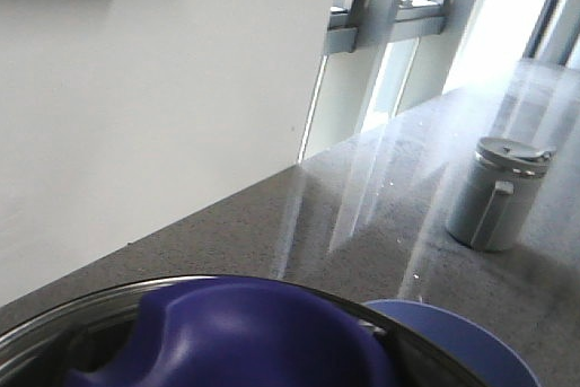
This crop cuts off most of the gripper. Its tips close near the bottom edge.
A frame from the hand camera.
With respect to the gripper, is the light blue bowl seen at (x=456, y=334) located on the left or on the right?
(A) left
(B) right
B
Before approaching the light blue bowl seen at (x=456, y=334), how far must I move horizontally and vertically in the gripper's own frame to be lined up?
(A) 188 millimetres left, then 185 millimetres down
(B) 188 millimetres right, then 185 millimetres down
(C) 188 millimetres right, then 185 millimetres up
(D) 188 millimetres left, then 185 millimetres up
B
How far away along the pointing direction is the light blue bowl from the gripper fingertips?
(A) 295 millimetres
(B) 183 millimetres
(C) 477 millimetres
A
